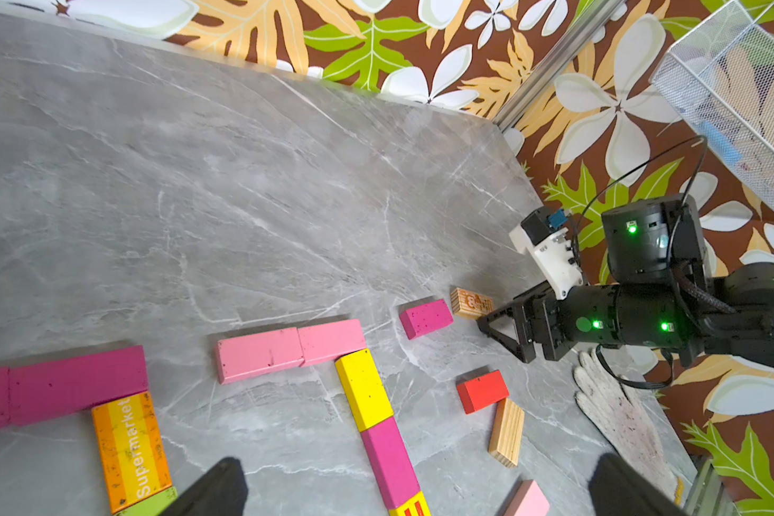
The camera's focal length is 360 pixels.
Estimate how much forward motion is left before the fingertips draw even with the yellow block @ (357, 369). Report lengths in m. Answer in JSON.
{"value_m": 0.184}
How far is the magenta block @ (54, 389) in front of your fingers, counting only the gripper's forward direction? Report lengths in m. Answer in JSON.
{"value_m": 0.093}
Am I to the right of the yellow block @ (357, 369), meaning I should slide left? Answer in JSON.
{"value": true}
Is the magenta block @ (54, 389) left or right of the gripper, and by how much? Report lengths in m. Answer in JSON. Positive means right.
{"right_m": -0.208}
